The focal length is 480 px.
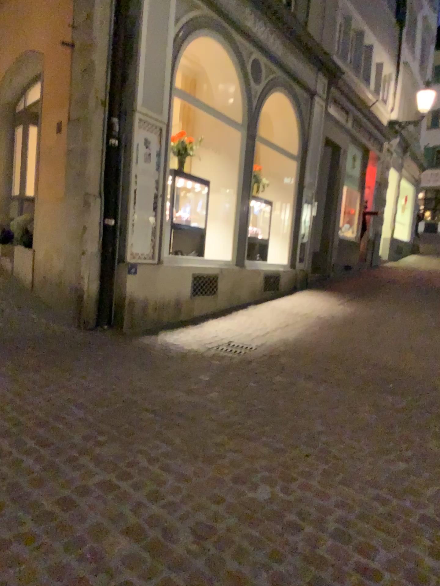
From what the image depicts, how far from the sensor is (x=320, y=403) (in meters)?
3.49

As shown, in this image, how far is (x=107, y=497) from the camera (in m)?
2.09

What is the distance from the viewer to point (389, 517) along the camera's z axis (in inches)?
87.3

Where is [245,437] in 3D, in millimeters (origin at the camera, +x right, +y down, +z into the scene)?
(153, 882, 2818)

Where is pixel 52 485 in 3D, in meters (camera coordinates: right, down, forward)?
(-0.73, 0.88, 2.13)

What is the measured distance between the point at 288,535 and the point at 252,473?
46cm

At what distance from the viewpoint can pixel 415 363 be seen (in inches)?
187

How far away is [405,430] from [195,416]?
1.40 m

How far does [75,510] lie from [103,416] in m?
0.93

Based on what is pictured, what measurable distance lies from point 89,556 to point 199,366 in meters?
2.44

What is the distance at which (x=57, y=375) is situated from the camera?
3.49m

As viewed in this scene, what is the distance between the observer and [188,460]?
2.48 m

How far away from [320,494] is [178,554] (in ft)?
2.69

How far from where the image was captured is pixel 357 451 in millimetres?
2812

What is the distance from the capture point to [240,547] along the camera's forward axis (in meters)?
1.89

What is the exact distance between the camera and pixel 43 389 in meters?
3.20

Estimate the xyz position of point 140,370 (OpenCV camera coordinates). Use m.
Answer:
(-0.63, 0.67, 3.83)
